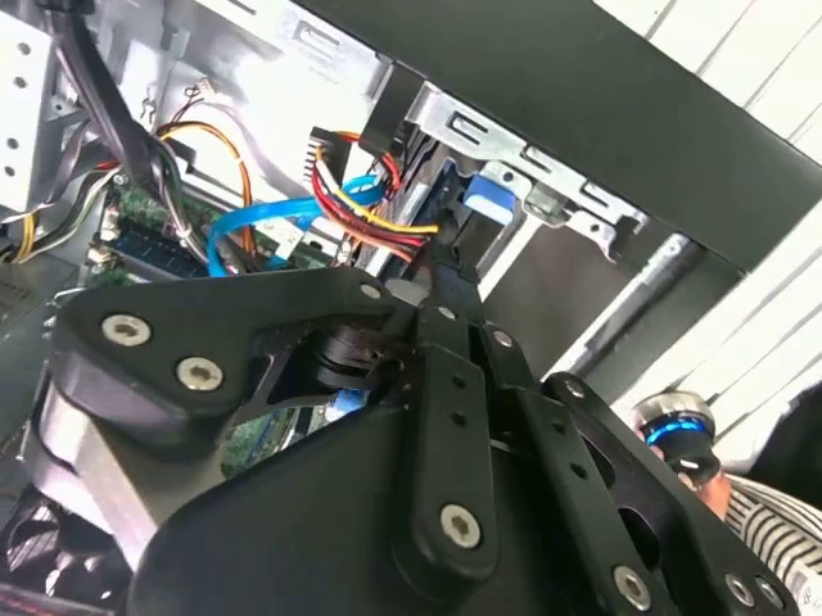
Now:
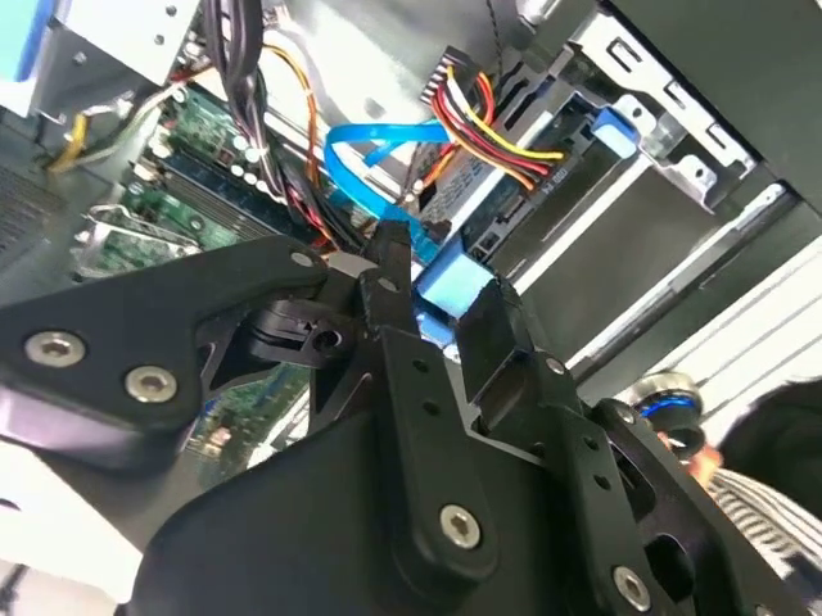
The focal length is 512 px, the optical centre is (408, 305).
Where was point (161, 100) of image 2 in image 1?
[102, 185]
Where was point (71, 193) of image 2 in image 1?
[40, 279]
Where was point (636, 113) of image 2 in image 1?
[507, 177]
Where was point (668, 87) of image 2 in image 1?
[525, 153]
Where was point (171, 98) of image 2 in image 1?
[111, 182]
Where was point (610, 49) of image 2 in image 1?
[451, 124]
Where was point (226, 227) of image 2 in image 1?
hidden
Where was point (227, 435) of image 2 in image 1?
hidden
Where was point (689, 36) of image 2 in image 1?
[527, 102]
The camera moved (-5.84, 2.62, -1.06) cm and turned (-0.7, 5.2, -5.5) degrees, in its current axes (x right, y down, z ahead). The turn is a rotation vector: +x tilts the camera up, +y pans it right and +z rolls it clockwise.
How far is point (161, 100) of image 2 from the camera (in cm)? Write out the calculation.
Match in image 1: (102, 185)
Lens distortion: small
Corrected for the turn = (102, 185) rotated by (0.7, -5.2, 5.5) degrees = (48, 138)
Parallax in x = 48 - 161 = -113 px
Pixels from centre = 48 - 408 = -360 px
Depth = (focal length * move right - pixels from centre * move ahead) / parallax = (512 * (-5.84) - (-360) * (-1.06)) / (-113) = (-2990.08 - 381.6) / (-113) = -3371.68 / (-113) = 29.8 cm
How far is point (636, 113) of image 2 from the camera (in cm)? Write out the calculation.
Match in image 1: (507, 177)
Lens distortion: small
Corrected for the turn = (507, 177) rotated by (0.7, -5.2, 5.5) degrees = (472, 180)
Parallax in x = 472 - 636 = -164 px
Pixels from centre = 472 - 408 = 64 px
Depth = (focal length * move right - pixels from centre * move ahead) / parallax = (512 * (-5.84) - 64 * (-1.06)) / (-164) = (-2990.08 - (-67.84)) / (-164) = -2922.24 / (-164) = 17.8 cm
